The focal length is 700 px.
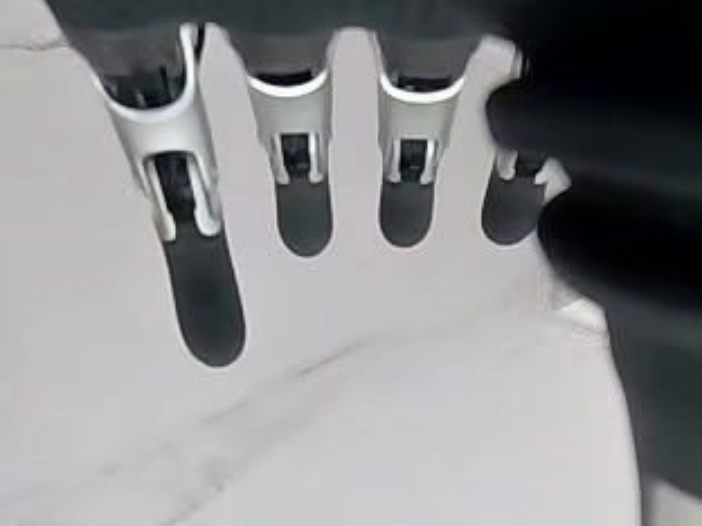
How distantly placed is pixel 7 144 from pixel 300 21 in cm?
72.3

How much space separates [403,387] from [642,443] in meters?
0.70

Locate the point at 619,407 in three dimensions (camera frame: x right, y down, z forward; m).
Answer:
(0.345, 0.184, 0.860)

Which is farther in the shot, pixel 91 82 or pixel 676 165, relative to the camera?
pixel 91 82

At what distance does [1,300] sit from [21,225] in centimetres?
7.6

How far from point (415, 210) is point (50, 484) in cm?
55.2

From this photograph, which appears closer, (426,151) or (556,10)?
(556,10)

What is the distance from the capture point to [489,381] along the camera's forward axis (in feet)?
2.64

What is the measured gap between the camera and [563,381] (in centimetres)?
84.4

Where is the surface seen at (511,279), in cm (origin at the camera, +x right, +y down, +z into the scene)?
(20.2, 2.1, 87.9)

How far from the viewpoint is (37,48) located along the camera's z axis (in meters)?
0.78

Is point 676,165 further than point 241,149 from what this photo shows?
No

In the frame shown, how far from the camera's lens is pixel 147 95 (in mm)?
119

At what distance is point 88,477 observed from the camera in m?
0.62

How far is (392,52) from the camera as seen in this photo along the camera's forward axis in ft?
0.43

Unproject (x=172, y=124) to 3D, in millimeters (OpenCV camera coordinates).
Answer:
(-30, -22, 126)

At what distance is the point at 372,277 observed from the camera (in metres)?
0.81

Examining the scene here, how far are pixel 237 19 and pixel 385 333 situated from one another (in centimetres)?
71.0

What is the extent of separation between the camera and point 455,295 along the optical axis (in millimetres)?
837

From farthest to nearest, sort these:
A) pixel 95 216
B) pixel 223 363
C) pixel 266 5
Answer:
pixel 95 216
pixel 223 363
pixel 266 5

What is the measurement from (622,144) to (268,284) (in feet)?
2.33

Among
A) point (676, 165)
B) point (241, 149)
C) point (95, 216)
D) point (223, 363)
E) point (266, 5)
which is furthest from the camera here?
point (241, 149)

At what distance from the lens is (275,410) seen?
0.70 m
